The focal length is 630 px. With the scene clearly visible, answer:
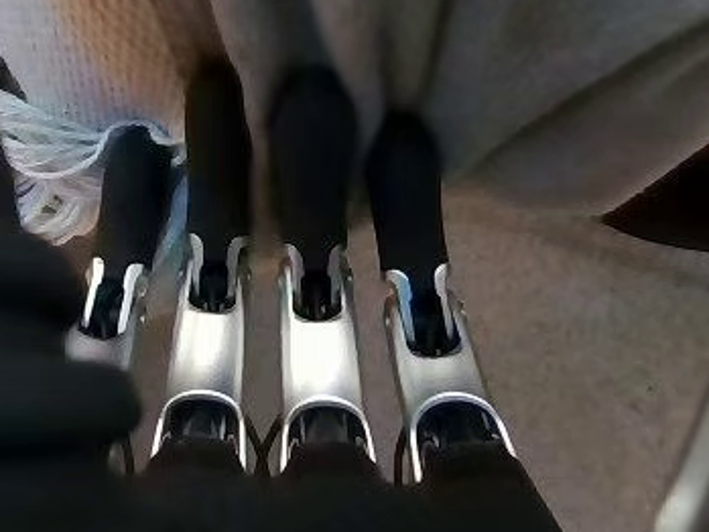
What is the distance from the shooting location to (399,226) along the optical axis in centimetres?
11.7

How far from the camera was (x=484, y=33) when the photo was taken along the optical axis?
111 millimetres

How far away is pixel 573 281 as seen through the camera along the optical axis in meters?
0.446

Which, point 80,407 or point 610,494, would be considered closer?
point 80,407

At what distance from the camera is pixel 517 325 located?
1.540ft

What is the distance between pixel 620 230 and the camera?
1.379 ft

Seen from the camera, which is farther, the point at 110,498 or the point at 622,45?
the point at 622,45

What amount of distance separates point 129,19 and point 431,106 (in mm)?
60

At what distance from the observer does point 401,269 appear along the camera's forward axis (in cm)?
11.4

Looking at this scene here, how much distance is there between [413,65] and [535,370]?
38.7 cm

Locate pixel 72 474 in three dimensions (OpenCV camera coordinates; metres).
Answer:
(-0.023, 0.017, 0.052)

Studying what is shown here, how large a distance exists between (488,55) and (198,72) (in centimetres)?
5.3

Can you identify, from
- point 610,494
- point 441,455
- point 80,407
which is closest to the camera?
point 80,407

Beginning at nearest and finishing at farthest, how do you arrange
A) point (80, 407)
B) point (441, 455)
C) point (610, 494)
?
1. point (80, 407)
2. point (441, 455)
3. point (610, 494)

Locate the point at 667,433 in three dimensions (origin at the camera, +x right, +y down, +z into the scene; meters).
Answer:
(0.181, 0.094, 0.455)

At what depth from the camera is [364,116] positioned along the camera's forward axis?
119 mm

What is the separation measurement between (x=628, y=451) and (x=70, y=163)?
42.4 cm

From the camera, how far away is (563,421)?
1.566ft

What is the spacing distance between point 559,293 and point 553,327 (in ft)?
0.079

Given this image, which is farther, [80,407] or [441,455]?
[441,455]

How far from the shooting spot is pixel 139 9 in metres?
0.105

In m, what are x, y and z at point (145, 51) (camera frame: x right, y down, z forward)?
(-0.040, -0.041, 0.113)

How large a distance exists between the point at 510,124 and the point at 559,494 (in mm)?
413
